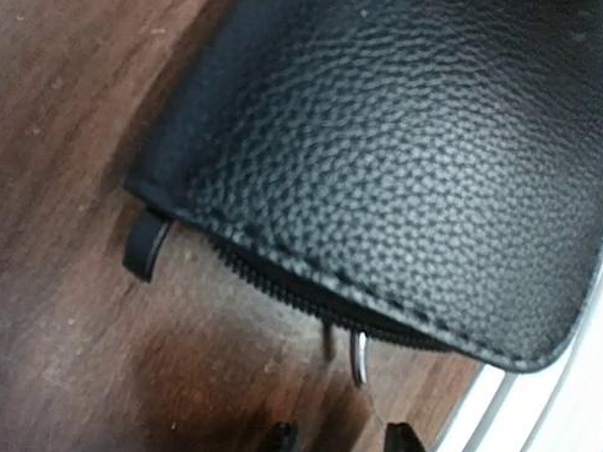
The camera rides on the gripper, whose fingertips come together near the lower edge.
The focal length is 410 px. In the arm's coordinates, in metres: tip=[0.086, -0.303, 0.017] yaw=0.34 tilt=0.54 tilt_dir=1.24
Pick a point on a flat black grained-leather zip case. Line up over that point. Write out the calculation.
Flat black grained-leather zip case: at (425, 130)
Where the gripper would land: (329, 424)
Error right in the image: about 0.006 m
Error up in the image: about 0.070 m
Image right, in the arm's axes = (cos(yaw), sin(yaw)) = (cos(0.34), sin(0.34)) = (0.943, 0.333)
Image up, in the arm's axes = (-sin(yaw), cos(yaw)) = (-0.333, 0.943)
Move = error right * image right + error up * image up = 0.006 * (0.943, 0.333) + 0.070 * (-0.333, 0.943) = (-0.018, 0.068) m
New position = tip + move = (0.086, -0.303) + (-0.018, 0.068) = (0.068, -0.235) m
Length of the move = sqrt((-0.018)^2 + 0.068^2) = 0.070 m
Lined up to begin with (within 0.02 m)? 0.070 >= 0.02, so no
